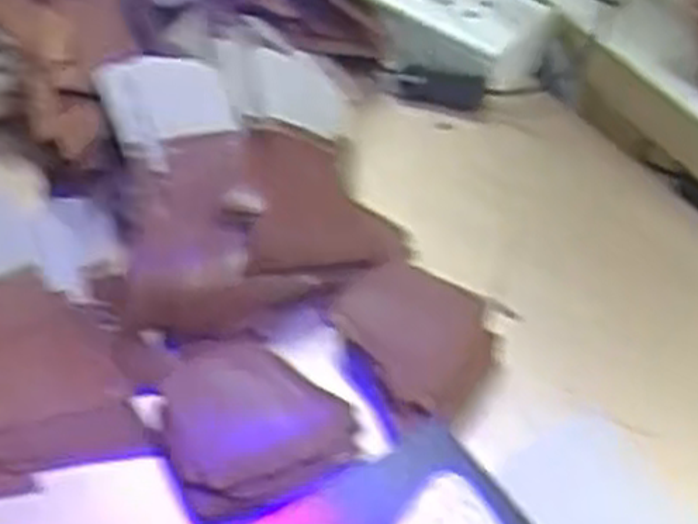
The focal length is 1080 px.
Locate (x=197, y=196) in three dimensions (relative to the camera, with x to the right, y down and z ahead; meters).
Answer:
(-0.077, -0.034, 0.562)

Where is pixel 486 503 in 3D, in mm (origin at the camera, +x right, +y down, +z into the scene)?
(56, 98, 446)

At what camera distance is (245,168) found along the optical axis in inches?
22.60

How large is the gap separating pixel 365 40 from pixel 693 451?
1.078ft

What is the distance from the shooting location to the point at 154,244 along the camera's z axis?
0.566 metres

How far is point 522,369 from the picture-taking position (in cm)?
53.9

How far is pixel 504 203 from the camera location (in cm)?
62.3

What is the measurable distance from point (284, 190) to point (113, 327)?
0.110m

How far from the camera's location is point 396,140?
671 millimetres

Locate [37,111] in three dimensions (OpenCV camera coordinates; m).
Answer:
(-0.175, -0.085, 0.628)

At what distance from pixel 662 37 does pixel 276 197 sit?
0.316 metres

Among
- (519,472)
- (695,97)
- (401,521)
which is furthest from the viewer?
(695,97)

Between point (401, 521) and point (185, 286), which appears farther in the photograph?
point (185, 286)

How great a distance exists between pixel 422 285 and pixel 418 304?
0.043 feet

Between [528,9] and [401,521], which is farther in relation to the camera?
[528,9]

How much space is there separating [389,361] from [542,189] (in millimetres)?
161

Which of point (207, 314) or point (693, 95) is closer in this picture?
point (207, 314)

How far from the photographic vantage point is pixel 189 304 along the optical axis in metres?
0.560

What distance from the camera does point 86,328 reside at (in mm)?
560

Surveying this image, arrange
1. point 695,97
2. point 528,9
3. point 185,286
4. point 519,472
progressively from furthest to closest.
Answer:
point 528,9, point 695,97, point 185,286, point 519,472

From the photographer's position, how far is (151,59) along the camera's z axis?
60.2cm

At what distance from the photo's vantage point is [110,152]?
0.601 meters

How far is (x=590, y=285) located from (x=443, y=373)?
4.21 inches
